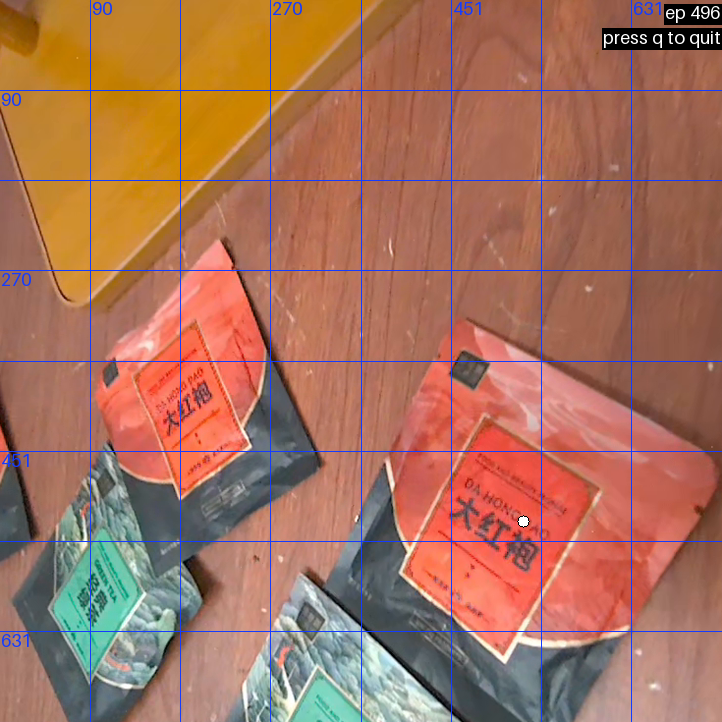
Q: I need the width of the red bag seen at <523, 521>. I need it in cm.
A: 7.9 cm.
